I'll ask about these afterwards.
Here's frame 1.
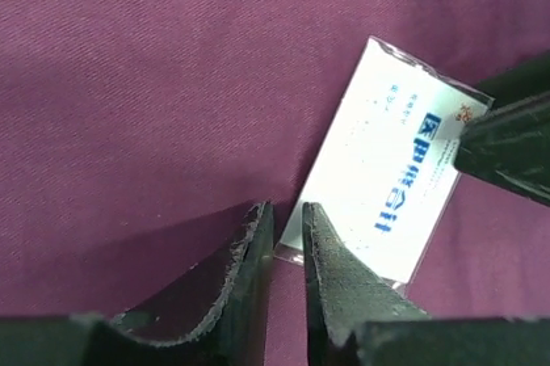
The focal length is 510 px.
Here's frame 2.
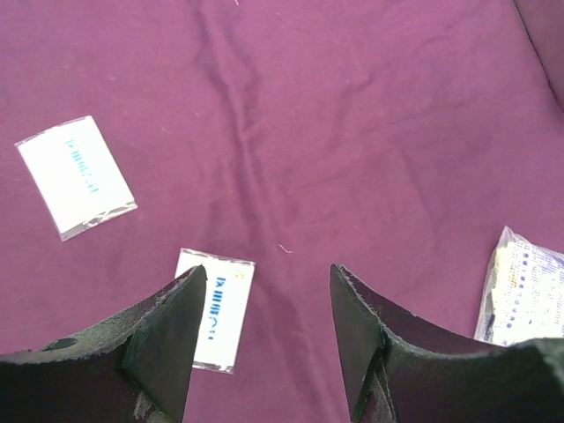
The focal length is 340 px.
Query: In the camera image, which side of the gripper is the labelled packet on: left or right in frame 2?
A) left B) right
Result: A) left
